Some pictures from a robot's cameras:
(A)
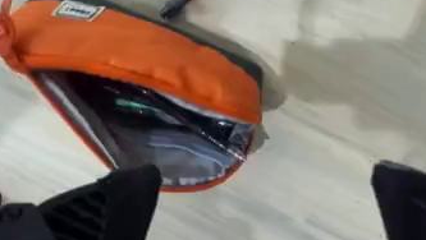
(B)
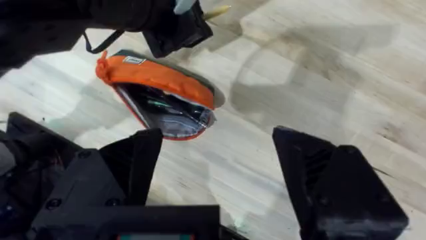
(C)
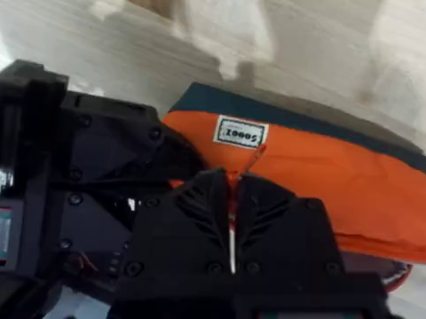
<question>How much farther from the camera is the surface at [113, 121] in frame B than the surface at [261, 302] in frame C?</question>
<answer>43.2 cm</answer>
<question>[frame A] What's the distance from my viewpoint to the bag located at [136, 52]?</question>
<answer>about 34.3 cm</answer>
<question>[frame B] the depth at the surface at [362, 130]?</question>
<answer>about 43.3 cm</answer>
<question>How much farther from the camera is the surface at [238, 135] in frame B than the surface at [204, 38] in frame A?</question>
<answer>7.5 cm</answer>
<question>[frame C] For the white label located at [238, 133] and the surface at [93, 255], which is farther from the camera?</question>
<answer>the surface at [93, 255]</answer>
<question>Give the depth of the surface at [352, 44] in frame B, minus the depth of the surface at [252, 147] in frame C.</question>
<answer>16.9 cm</answer>
